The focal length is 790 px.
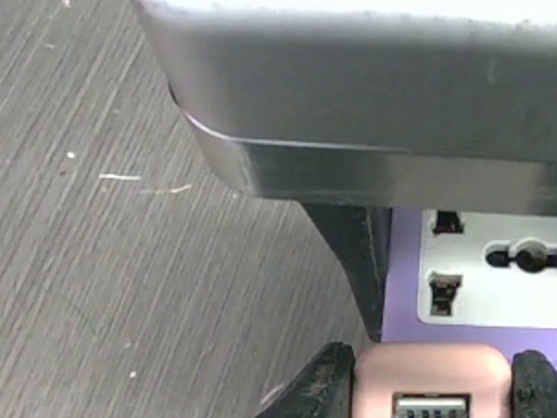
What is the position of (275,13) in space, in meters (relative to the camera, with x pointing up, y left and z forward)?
(0.019, 0.000, 0.082)

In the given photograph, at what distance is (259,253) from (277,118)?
214 mm

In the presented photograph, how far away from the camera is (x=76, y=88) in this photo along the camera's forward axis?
367 mm

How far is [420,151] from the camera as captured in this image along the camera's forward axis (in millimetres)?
96

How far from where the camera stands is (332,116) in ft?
0.306

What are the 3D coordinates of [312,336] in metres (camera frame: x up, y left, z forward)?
(-0.046, -0.013, 0.285)

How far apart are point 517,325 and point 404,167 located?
0.081 meters

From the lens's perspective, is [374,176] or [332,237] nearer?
[374,176]

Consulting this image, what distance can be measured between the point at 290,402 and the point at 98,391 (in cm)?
19.1

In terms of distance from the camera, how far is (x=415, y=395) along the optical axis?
0.121m

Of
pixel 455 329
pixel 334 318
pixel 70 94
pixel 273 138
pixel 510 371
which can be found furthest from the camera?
pixel 70 94

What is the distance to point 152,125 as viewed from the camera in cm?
34.9

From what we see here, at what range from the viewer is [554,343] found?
16.4cm

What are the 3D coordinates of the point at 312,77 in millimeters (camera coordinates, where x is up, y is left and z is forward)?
(14, -4, 88)

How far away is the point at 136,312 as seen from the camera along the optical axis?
304mm

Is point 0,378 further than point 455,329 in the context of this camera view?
Yes

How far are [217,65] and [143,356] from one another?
220 millimetres

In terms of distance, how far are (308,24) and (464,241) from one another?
0.346ft

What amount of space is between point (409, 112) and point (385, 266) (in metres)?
0.094

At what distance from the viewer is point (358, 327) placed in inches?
11.16

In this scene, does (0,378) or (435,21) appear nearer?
(435,21)

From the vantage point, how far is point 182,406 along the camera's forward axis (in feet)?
0.924

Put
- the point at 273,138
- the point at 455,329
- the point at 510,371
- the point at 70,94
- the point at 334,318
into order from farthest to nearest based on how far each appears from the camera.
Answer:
the point at 70,94
the point at 334,318
the point at 455,329
the point at 510,371
the point at 273,138
